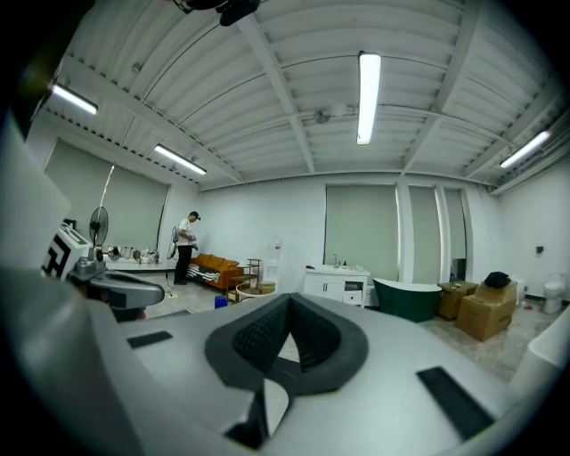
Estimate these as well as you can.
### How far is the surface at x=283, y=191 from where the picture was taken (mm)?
The camera is 3240 millimetres from the surface at x=283, y=191.

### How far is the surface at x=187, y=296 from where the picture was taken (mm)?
The camera is 1997 millimetres from the surface at x=187, y=296.

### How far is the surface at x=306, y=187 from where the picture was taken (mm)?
The camera is 3072 millimetres from the surface at x=306, y=187.

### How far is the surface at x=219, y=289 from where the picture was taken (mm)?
The camera is 2670 millimetres from the surface at x=219, y=289.

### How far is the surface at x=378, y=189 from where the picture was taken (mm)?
The camera is 2606 millimetres from the surface at x=378, y=189.

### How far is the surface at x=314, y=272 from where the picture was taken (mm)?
The camera is 2107 millimetres from the surface at x=314, y=272.

